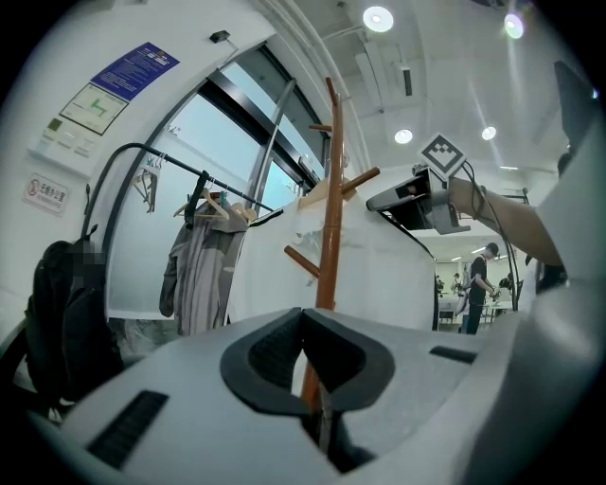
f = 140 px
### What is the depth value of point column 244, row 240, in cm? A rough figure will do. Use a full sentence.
Seen from the camera, point column 244, row 240 lies at a depth of 36 centimetres.

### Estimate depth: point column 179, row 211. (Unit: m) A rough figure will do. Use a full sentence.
Along the camera's viewing axis, point column 179, row 211 is 0.64 metres out.

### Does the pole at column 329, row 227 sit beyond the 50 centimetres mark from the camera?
No.

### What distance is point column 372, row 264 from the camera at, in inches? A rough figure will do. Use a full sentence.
From the lens, point column 372, row 264 is about 10 inches away.

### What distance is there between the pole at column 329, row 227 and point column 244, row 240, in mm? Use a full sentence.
The segment joining the pole at column 329, row 227 and point column 244, row 240 has a length of 221 millimetres.

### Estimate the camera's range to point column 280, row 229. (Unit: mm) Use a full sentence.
The camera sees point column 280, row 229 at a depth of 330 millimetres.

